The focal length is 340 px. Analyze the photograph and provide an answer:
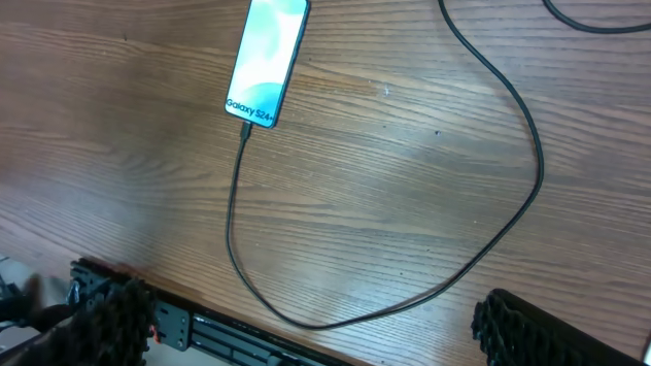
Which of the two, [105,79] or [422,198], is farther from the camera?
[105,79]

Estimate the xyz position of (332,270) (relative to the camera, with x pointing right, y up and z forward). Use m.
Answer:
(0.009, -0.113, 0.431)

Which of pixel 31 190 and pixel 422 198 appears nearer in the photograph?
pixel 422 198

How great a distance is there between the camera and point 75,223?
57.0 cm

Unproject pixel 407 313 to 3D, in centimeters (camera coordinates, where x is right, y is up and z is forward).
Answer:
(10.0, -16.0, 40.9)

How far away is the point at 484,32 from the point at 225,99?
316 mm

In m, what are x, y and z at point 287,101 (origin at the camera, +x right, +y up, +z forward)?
(-0.047, 0.101, 0.415)

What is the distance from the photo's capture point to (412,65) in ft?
1.199

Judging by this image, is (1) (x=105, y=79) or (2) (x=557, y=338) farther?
(1) (x=105, y=79)

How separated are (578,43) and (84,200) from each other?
2.321ft

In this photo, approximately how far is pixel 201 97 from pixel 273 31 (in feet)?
0.446

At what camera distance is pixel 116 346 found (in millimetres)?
78

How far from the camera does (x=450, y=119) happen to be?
0.362m

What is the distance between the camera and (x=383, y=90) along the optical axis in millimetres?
379

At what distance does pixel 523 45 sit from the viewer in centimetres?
33.1

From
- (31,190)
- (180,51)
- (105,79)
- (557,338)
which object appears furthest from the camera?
(31,190)

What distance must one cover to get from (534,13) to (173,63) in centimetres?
43.5

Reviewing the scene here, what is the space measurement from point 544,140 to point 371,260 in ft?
0.750

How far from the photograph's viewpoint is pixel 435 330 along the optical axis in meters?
0.401

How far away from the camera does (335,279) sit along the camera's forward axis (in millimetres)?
431

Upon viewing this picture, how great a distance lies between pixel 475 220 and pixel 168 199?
1.379 feet

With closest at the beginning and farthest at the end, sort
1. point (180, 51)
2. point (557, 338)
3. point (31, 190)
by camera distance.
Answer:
point (557, 338) → point (180, 51) → point (31, 190)

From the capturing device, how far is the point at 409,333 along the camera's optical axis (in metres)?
0.412
